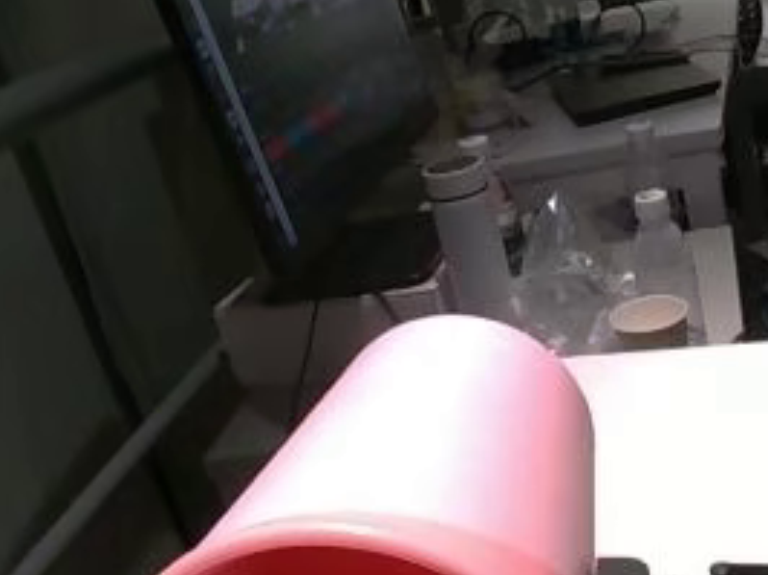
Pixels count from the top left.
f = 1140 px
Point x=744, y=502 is 0.000 m above the table.
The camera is 0.331 m above the table.
